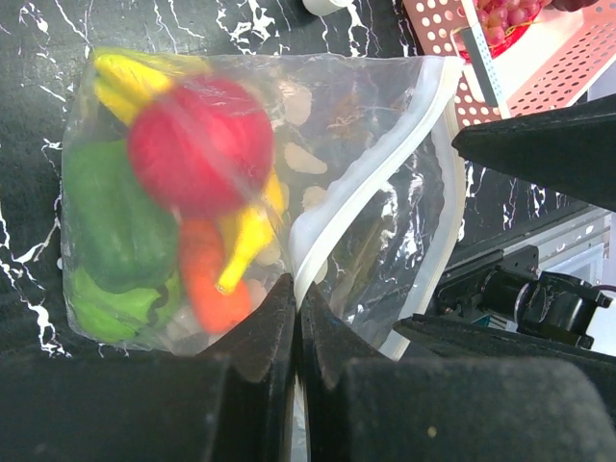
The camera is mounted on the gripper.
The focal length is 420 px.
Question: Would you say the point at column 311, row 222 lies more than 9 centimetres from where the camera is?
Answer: yep

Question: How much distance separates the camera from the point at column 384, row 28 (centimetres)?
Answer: 41.7 centimetres

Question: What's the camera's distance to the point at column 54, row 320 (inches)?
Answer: 12.7 inches

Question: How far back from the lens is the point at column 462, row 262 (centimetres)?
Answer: 54.3 centimetres

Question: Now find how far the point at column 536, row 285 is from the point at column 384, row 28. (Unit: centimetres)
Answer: 34.0 centimetres

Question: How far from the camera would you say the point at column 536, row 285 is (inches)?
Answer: 19.5 inches

